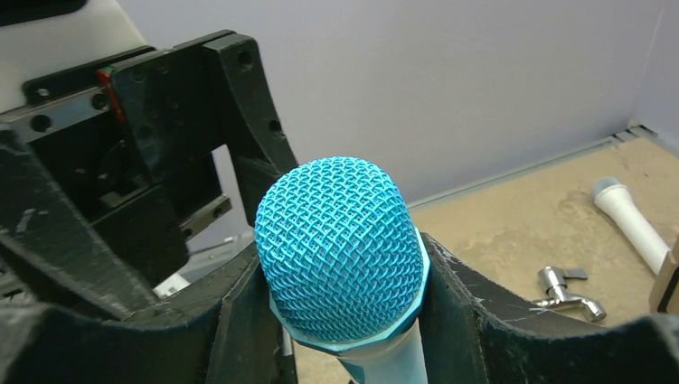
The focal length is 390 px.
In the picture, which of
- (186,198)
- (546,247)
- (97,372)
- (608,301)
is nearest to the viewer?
(97,372)

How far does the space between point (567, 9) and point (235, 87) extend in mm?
636

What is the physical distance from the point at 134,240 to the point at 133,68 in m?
0.071

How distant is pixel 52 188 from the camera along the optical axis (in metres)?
0.120

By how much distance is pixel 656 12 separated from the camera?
2.047ft

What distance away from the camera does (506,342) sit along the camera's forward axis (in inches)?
2.48

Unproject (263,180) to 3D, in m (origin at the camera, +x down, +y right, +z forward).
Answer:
(-0.005, -0.034, 0.179)

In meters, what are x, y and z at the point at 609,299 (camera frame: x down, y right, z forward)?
(0.142, 0.358, 0.501)

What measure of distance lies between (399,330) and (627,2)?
752mm

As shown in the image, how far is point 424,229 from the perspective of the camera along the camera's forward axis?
67.0 cm

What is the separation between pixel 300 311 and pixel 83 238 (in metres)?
0.078

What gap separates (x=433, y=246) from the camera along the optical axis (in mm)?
124

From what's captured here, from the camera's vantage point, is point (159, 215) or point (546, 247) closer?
point (159, 215)

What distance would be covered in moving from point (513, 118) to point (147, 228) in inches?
26.92

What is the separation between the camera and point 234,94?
16.4cm

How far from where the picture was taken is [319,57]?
1.889 ft

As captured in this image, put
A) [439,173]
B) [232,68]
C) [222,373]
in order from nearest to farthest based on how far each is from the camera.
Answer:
[222,373] → [232,68] → [439,173]

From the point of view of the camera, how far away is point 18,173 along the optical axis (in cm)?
11.4

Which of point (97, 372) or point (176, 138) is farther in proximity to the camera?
point (176, 138)

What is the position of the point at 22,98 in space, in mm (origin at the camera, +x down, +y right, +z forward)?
(-31, -107, 135)

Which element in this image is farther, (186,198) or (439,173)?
(439,173)

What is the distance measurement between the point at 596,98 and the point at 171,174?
790 millimetres

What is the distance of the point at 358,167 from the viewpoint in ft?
0.334
